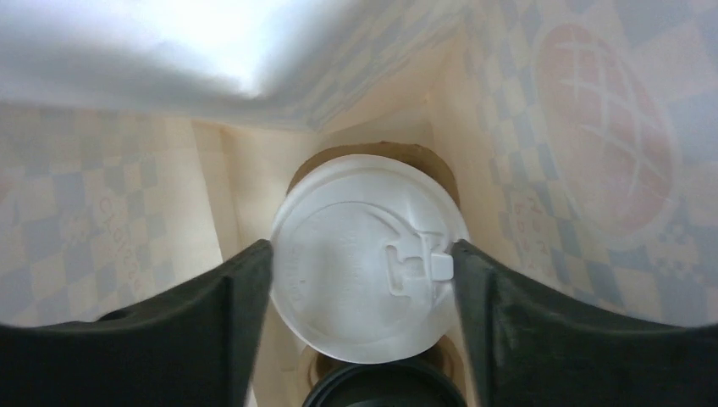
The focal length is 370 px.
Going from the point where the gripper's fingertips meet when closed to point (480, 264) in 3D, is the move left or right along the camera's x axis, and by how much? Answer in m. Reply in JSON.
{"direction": "right", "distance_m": 0.036}

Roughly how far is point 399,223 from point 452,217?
22 mm

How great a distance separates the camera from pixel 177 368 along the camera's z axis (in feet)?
0.223

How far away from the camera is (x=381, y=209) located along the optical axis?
0.149 meters

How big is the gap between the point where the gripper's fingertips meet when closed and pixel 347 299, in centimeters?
2.3

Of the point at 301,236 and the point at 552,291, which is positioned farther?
the point at 301,236

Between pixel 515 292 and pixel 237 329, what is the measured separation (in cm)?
7.2

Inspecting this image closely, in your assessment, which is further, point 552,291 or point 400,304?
point 400,304

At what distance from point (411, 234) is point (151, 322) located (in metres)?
0.100

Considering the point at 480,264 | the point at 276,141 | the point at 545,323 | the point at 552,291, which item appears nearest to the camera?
the point at 545,323

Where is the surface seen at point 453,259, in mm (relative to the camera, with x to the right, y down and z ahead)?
(32, 18, 134)

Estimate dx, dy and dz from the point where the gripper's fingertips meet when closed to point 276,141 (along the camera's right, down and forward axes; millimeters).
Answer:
(-62, -64, 114)

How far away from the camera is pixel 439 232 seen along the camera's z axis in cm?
14.8

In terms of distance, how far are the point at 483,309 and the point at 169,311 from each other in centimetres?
7.7

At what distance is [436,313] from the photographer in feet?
0.485

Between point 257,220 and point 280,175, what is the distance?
37 mm

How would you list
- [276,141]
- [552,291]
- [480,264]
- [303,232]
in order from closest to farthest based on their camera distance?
[552,291]
[480,264]
[303,232]
[276,141]

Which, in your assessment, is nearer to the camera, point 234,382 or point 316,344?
point 234,382

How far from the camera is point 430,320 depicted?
149 millimetres

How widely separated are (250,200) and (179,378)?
20.8 cm

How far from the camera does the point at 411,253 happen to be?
0.487ft

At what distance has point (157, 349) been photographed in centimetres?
6.2

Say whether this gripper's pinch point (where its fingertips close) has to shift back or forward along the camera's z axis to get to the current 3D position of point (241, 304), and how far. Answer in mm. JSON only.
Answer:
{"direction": "back", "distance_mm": 48}

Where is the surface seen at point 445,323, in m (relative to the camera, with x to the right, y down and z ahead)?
(0.032, 0.046, 0.148)

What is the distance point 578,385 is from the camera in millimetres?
59

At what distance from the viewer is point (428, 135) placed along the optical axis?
0.258m

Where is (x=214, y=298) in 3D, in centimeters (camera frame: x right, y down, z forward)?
(-3.7, 2.2, 8.9)
